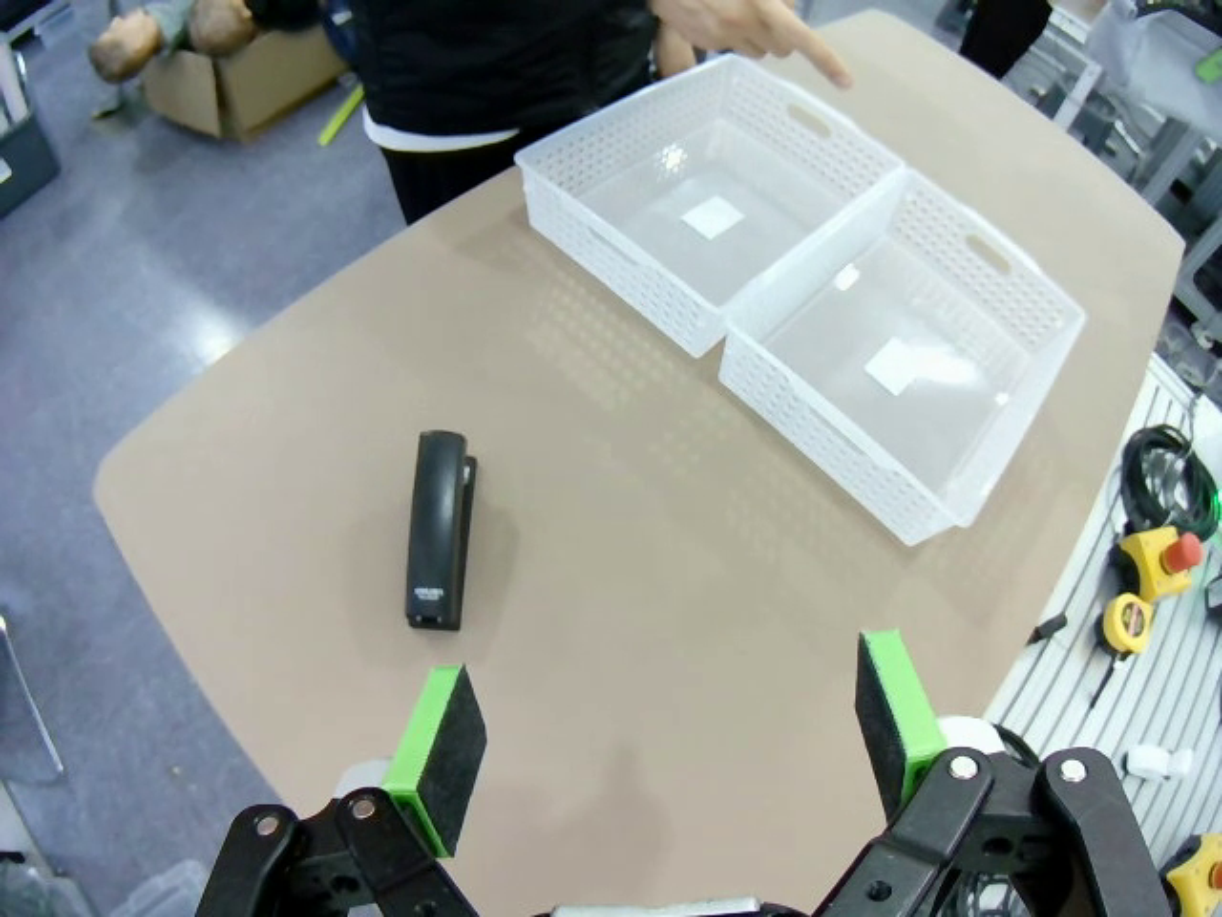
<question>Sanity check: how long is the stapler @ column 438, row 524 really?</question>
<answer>That's around 11.9 centimeters.</answer>
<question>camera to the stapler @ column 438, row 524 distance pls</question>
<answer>About 39.7 centimeters from the camera.</answer>
